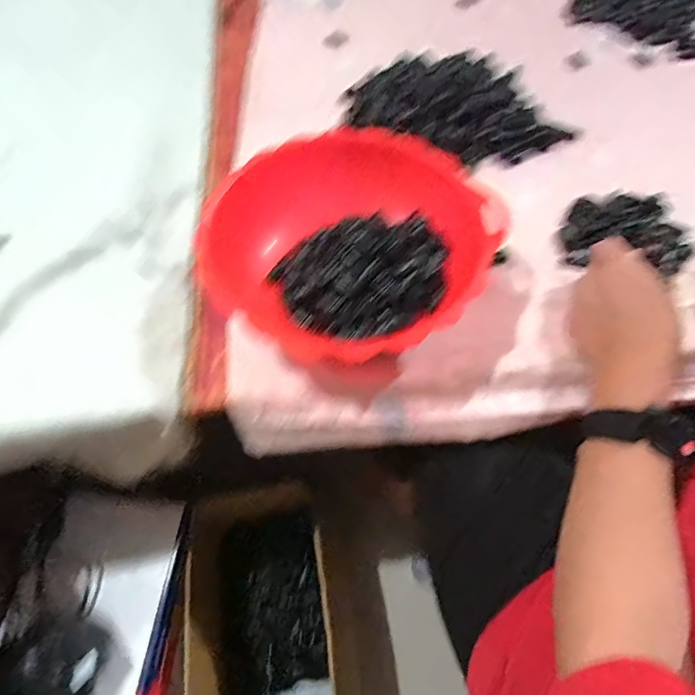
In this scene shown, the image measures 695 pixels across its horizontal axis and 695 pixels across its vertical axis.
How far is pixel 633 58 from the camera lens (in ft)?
2.15

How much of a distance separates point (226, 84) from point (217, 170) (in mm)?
171

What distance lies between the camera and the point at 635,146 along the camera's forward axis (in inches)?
26.57

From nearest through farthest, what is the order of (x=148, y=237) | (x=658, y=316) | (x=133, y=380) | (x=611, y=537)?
(x=611, y=537), (x=658, y=316), (x=133, y=380), (x=148, y=237)

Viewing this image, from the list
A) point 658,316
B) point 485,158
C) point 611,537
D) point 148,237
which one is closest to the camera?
point 611,537

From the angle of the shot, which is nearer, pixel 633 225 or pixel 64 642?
pixel 633 225

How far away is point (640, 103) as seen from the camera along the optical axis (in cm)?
65.5

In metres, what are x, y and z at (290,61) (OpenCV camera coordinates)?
(-0.085, -0.427, 0.656)

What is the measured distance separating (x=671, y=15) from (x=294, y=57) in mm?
618

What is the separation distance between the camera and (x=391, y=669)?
702 mm

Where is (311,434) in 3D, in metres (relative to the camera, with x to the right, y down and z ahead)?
(-0.032, 0.077, 0.388)

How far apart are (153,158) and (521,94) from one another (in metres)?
0.50

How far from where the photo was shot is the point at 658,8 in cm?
71.3

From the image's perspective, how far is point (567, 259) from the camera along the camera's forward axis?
0.46 m

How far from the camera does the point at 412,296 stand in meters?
0.39

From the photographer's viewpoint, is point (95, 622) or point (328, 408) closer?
point (328, 408)

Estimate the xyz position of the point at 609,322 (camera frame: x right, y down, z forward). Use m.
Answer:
(0.217, -0.021, 0.364)

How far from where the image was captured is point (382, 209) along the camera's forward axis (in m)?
0.44

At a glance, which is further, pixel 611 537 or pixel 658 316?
pixel 658 316

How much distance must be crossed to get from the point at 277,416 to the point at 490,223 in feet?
0.83

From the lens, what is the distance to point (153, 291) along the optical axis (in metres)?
0.44

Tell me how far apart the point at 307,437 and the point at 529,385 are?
20.2 cm

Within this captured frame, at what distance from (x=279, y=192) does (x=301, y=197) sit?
23 millimetres
